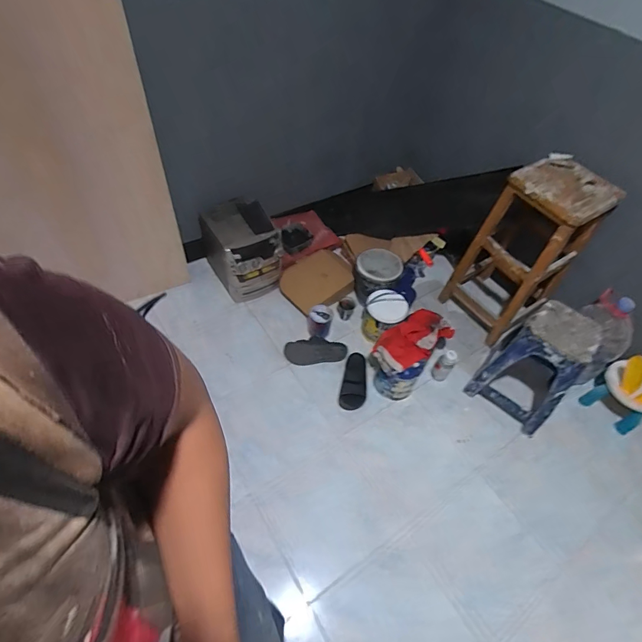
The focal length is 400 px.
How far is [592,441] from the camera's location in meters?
1.75

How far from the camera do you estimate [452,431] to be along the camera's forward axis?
68.41 inches

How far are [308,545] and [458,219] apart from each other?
159.5cm

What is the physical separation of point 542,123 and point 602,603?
76.87 inches

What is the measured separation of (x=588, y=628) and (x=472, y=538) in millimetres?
417

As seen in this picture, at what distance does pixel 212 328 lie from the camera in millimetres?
1928

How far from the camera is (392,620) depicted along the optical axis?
1.33 metres

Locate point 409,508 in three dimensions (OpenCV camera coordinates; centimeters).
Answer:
(33.2, 70.7, 152.2)

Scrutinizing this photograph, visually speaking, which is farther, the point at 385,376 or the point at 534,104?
the point at 534,104

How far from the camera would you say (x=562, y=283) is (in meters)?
1.97

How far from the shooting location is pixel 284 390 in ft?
5.89

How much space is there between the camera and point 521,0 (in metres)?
1.58

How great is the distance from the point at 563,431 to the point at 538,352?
0.51m

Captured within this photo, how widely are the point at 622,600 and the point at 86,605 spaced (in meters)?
1.85

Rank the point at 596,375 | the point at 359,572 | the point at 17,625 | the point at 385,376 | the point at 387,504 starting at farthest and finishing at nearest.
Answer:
1. the point at 596,375
2. the point at 385,376
3. the point at 387,504
4. the point at 359,572
5. the point at 17,625

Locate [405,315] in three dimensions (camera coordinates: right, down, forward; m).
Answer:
(0.393, -0.026, 1.889)

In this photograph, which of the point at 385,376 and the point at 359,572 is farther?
the point at 385,376

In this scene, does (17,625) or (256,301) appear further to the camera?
(256,301)

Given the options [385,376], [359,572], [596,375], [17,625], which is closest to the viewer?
[17,625]

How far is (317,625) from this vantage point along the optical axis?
1300 mm

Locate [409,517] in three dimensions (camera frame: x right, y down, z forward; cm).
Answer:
(32.8, 73.2, 150.3)

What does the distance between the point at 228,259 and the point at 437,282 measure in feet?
3.86

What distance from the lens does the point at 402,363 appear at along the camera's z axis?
167.4cm
